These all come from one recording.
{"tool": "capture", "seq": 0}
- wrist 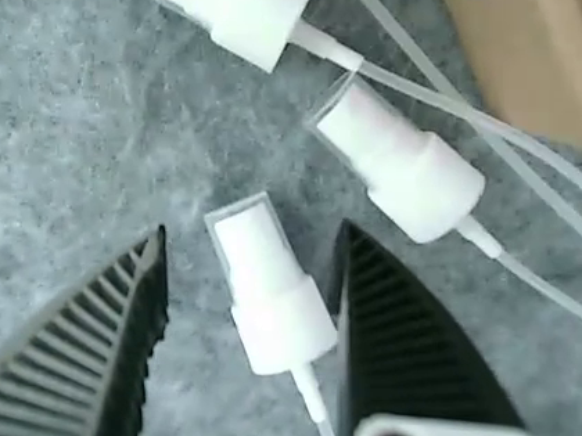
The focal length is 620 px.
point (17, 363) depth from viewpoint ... 9.3 cm
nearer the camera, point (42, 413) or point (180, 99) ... point (42, 413)
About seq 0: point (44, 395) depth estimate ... 8.8 cm
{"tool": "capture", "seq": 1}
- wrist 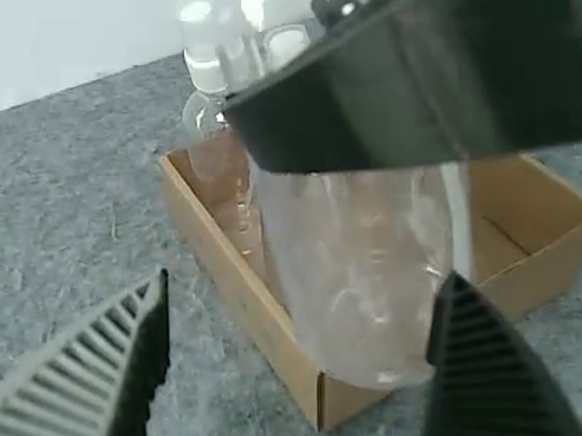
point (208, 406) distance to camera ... 26.3 cm
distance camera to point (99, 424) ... 8.4 cm
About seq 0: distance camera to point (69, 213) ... 16.7 cm
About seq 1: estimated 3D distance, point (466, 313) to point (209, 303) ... 19.9 cm
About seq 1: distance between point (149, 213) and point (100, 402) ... 25.3 cm
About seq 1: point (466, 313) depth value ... 10.8 cm
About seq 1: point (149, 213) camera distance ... 33.5 cm
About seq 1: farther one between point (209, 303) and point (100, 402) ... point (209, 303)
